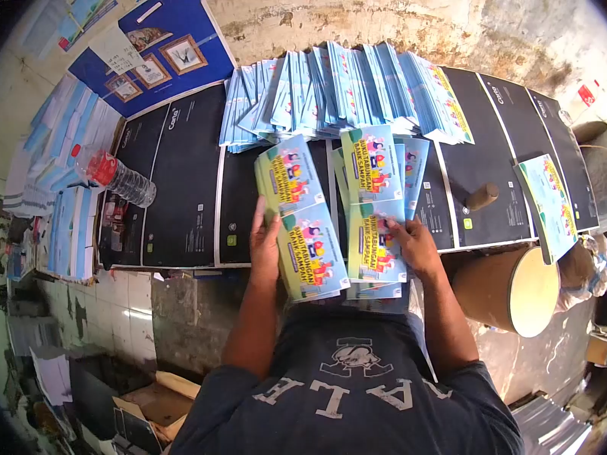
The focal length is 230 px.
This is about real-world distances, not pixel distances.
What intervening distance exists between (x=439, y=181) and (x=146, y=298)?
1.91 m

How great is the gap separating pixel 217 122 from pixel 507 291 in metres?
1.16

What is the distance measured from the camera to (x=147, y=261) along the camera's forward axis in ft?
1.89

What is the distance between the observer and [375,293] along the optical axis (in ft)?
1.34

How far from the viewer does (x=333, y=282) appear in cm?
38.4

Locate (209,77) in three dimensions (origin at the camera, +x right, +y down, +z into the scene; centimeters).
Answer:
(-33.1, -51.9, 64.0)

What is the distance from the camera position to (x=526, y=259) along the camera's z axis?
1.902ft

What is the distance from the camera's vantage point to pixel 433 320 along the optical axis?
0.34 metres

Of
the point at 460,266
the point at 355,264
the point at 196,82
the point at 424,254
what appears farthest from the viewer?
the point at 460,266

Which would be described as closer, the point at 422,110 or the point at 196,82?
the point at 422,110

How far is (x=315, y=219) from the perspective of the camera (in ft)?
1.34

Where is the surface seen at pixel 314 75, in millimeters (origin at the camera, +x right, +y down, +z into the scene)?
(27, -418, 543)

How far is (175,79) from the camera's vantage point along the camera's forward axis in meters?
0.62

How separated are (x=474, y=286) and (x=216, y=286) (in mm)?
1434

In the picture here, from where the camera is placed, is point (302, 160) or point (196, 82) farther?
point (196, 82)

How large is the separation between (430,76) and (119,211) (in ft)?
3.46

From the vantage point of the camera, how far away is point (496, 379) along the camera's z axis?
86.7cm

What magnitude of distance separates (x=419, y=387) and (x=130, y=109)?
1.23 meters

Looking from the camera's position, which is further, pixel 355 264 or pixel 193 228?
pixel 193 228

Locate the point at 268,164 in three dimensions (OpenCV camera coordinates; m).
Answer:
(-0.073, -0.128, 0.466)

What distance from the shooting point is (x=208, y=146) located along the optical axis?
612 mm

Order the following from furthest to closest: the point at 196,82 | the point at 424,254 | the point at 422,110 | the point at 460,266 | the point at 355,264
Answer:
the point at 460,266 > the point at 196,82 > the point at 422,110 > the point at 355,264 > the point at 424,254

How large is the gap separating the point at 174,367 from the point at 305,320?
1445 mm
